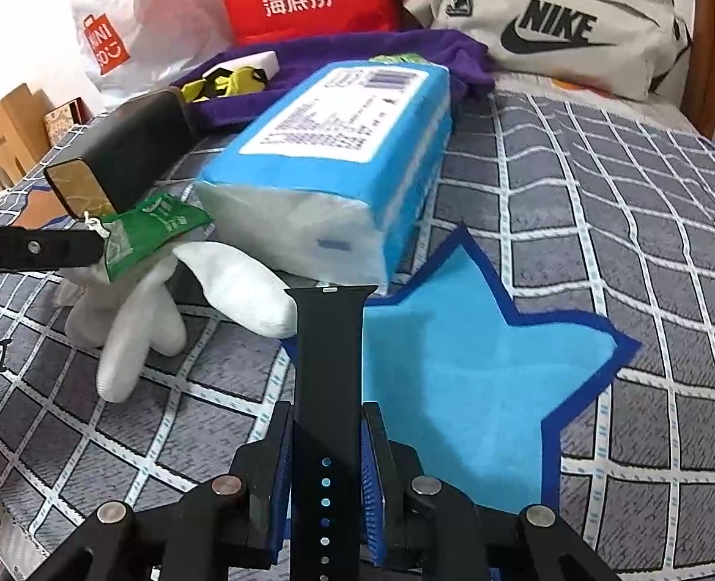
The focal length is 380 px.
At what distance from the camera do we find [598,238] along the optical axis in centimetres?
16.3

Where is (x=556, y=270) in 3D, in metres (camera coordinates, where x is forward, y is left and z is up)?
(0.159, -0.093, 0.011)

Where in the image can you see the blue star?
(466, 389)

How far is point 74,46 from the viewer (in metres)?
0.54

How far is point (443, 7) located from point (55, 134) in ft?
3.16

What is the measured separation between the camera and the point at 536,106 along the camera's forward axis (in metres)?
0.29

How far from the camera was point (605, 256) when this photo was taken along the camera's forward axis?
156 millimetres

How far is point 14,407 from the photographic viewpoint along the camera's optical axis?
14.3cm

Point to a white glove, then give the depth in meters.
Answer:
[148, 324], 0.137 meters

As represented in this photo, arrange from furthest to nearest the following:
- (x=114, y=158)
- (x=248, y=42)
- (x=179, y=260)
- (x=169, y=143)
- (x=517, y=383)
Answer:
1. (x=248, y=42)
2. (x=169, y=143)
3. (x=114, y=158)
4. (x=179, y=260)
5. (x=517, y=383)

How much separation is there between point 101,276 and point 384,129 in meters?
0.15

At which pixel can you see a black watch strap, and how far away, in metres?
[328, 389], 0.110 metres

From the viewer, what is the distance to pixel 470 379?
0.437 feet

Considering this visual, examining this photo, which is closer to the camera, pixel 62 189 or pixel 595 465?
pixel 595 465

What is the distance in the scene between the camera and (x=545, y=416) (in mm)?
114

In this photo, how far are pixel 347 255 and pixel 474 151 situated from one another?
14.8 cm

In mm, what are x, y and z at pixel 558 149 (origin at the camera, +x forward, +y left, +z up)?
(216, -136, 96)

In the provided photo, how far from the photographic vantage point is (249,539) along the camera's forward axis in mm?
60

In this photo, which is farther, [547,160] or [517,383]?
[547,160]

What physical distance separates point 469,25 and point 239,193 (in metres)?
0.38
